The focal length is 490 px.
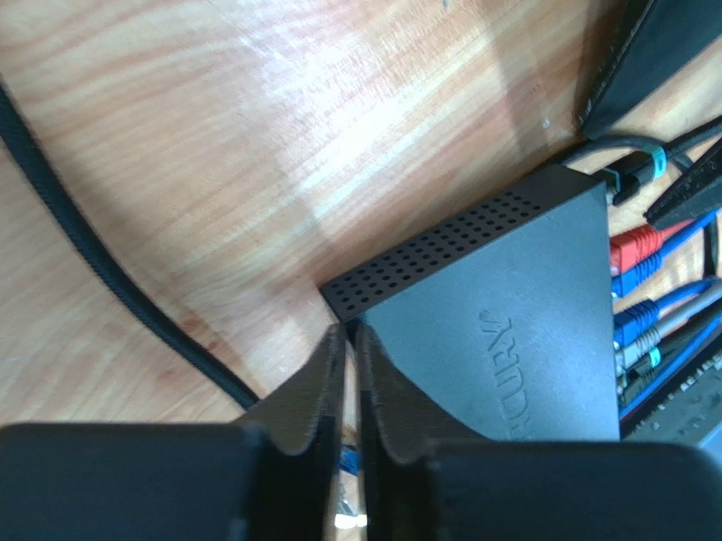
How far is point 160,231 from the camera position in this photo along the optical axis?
132mm

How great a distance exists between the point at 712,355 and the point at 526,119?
31.4cm

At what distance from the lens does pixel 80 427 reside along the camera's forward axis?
0.108ft

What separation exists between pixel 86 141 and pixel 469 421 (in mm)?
158

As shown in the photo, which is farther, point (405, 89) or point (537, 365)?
point (537, 365)

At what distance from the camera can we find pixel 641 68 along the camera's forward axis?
0.17m

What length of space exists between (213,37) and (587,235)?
0.442ft

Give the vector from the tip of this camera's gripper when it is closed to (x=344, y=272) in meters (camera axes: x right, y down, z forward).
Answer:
(-0.002, -0.020, 0.020)

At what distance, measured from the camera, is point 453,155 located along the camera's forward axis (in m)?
0.17

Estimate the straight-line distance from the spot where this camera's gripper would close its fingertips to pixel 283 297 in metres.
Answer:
0.03

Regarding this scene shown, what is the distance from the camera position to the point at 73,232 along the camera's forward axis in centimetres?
11.9

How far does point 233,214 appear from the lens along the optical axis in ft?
0.46

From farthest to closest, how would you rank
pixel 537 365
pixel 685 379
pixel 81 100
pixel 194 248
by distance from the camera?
1. pixel 685 379
2. pixel 537 365
3. pixel 194 248
4. pixel 81 100

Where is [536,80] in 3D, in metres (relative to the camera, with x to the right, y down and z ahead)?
(0.061, -0.066, 0.171)

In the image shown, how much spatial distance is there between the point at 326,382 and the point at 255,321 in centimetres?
7.1

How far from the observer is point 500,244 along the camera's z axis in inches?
6.34

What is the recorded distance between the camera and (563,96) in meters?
0.18

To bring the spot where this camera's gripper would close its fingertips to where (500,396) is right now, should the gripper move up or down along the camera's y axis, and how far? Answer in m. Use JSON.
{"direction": "down", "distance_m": 0.028}

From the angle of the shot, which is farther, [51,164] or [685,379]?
[685,379]

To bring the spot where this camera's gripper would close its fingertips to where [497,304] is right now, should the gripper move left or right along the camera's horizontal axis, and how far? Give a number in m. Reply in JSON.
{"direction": "right", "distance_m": 0.051}

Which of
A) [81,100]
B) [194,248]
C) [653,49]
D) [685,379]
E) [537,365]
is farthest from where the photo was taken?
[685,379]

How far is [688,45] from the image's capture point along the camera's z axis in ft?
0.55

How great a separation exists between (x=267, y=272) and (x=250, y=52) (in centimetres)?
6.4

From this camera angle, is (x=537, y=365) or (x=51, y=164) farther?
(x=537, y=365)

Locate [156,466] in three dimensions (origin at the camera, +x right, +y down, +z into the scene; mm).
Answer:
(-13, 13, 31)

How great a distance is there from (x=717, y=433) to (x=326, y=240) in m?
0.48

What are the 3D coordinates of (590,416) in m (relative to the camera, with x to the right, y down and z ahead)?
(0.102, 0.065, 0.217)
